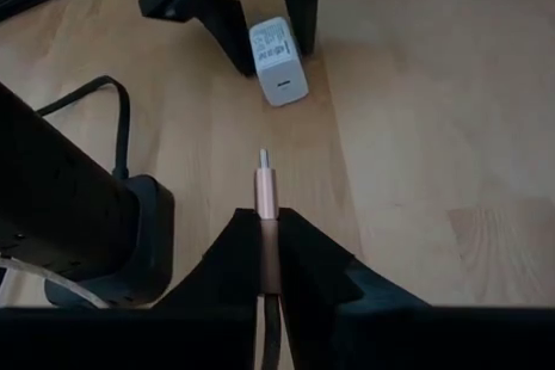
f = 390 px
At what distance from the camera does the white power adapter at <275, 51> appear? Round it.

around 25 cm

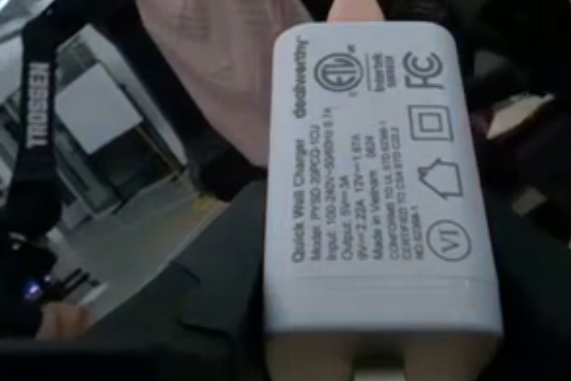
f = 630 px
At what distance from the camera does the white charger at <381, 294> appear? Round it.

around 7 cm

